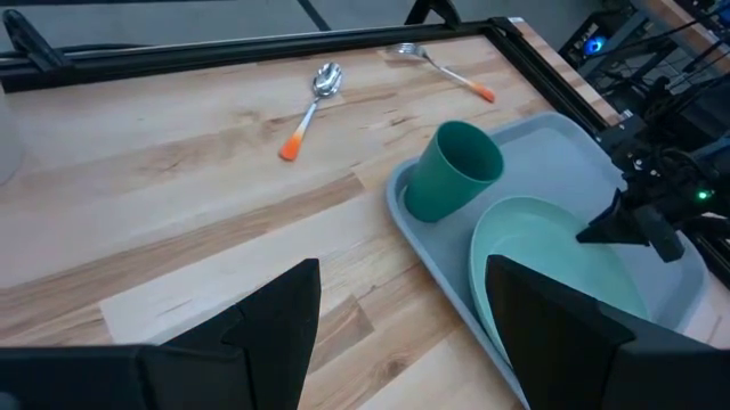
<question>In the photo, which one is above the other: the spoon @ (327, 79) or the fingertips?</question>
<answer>In the photo, the spoon @ (327, 79) is above the fingertips.</answer>
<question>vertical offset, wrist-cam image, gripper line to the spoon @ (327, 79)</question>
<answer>A correction of 50 millimetres up.</answer>
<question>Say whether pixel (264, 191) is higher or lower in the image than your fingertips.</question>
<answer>Pixel (264, 191) is higher in the image.</answer>
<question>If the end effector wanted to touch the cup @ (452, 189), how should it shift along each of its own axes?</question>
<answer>The TCP reaches the cup @ (452, 189) after a tool-frame translation of 70 millimetres to the right, 49 millimetres down and 245 millimetres forward.</answer>
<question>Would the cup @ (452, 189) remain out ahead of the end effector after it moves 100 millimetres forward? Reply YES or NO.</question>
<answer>YES.</answer>
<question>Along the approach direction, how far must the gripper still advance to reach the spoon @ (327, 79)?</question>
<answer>About 416 millimetres, forward only.</answer>
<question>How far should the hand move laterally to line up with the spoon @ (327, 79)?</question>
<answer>Should be 65 millimetres to the left.</answer>
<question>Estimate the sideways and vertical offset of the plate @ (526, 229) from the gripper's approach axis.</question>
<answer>Move 189 millimetres to the right and 129 millimetres down.</answer>
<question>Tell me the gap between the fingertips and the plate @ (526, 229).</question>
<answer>About 405 millimetres straight-line.</answer>
